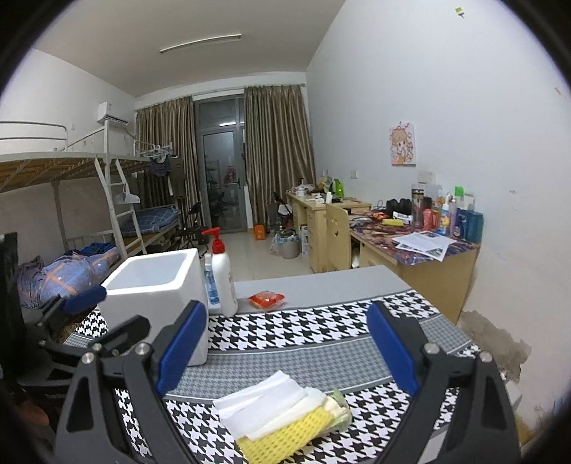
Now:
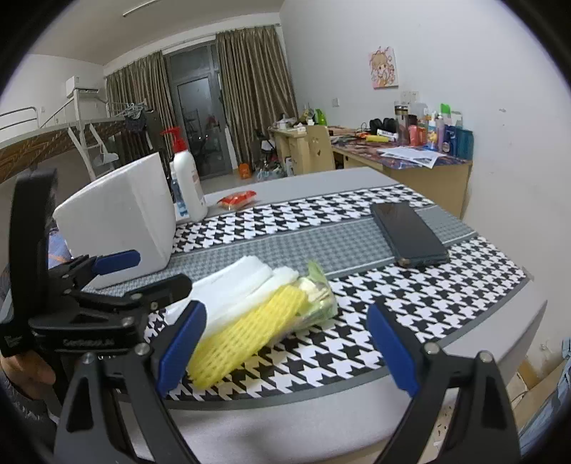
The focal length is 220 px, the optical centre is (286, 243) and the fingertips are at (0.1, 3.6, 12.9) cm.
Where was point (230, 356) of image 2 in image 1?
[279, 453]
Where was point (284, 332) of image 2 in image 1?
[314, 437]
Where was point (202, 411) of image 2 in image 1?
out of view
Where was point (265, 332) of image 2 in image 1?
[305, 439]
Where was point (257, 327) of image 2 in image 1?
[299, 435]
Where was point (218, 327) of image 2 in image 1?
[267, 431]
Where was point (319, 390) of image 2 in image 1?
out of view
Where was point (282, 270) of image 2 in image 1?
[313, 392]
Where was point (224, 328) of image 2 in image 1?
[271, 433]
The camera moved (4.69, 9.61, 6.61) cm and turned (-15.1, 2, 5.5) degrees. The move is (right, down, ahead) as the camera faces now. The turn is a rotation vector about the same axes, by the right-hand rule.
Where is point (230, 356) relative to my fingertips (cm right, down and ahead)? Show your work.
Match in image 1: (279, 453)
Lens distortion: too large to triangulate
Depth by eye ≈ 13.9 cm
Right of the camera ≈ -4.0 cm
Down from the camera ≈ 8.1 cm
Offset = (right, down, depth) − fingertips = (-4.0, 8.1, 13.9) − (0.1, 3.6, 12.9) = (-4.1, 4.5, 1.0) cm
Would closing now pinch that exact spot? no
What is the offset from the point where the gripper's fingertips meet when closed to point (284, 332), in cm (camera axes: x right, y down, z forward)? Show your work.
Match in image 1: (314, 437)
Lens distortion: too large to triangulate
Depth by eye ≈ 16.6 cm
Right of the camera ≈ -0.2 cm
Down from the camera ≈ 7.1 cm
Offset = (right, down, depth) − fingertips = (-0.2, 7.1, 16.6) − (0.1, 3.6, 12.9) = (-0.3, 3.5, 3.7) cm
Would closing now pinch that exact spot? no
